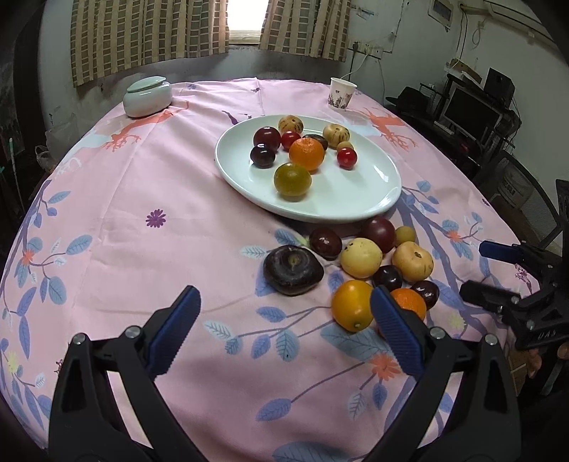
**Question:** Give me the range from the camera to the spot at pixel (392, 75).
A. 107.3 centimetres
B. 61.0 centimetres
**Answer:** A. 107.3 centimetres

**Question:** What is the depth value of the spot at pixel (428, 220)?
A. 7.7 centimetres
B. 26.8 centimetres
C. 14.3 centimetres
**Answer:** B. 26.8 centimetres

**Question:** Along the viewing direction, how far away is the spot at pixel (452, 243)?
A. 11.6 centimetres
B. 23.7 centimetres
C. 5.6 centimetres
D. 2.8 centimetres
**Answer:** B. 23.7 centimetres

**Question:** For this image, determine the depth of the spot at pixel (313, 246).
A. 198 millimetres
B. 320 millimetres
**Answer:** A. 198 millimetres

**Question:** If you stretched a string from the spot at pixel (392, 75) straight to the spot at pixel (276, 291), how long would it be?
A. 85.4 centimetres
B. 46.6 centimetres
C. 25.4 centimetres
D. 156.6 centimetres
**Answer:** D. 156.6 centimetres

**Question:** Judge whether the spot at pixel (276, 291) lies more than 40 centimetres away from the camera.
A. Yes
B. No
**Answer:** B. No

